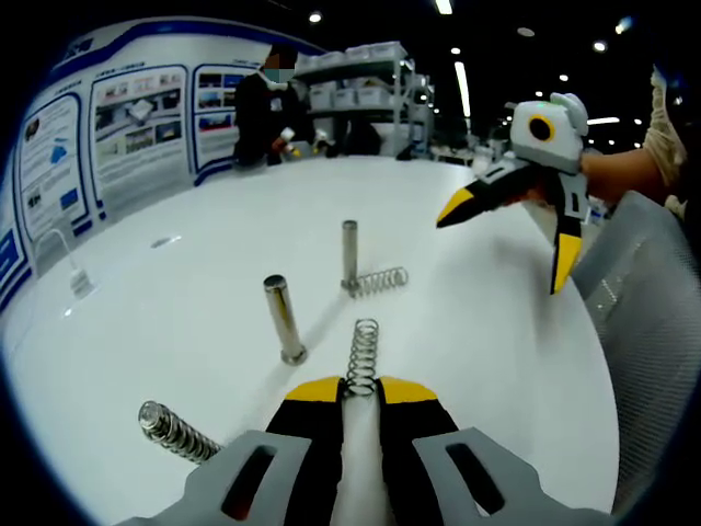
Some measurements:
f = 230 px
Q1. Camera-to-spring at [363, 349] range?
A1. Approx. 14.1 centimeters.

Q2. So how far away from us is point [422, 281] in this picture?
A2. Approx. 20.7 centimeters.

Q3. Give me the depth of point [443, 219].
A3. Approx. 20.4 centimeters.

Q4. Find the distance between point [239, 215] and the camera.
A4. Approx. 38.1 centimeters.

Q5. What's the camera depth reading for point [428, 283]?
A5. Approx. 20.4 centimeters.

